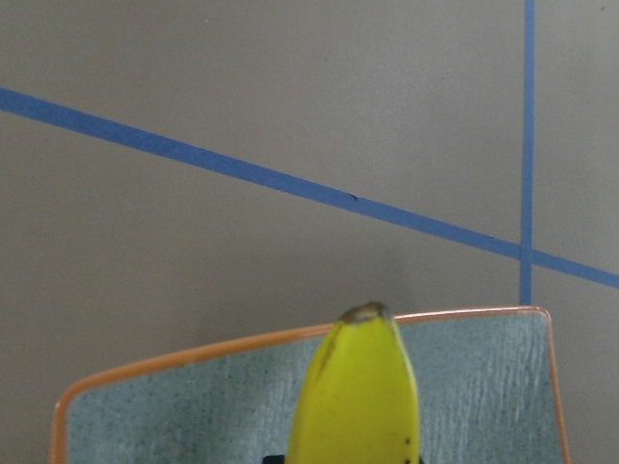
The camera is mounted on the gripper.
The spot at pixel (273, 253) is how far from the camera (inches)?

Somewhere near 9.2 inches.

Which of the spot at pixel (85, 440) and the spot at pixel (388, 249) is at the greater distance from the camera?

Farther: the spot at pixel (388, 249)

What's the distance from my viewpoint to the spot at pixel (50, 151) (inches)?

About 7.9 inches from the camera.

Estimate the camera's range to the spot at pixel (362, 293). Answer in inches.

9.9 inches, roughly.

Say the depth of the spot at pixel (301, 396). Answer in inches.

I'd estimate 5.8 inches.

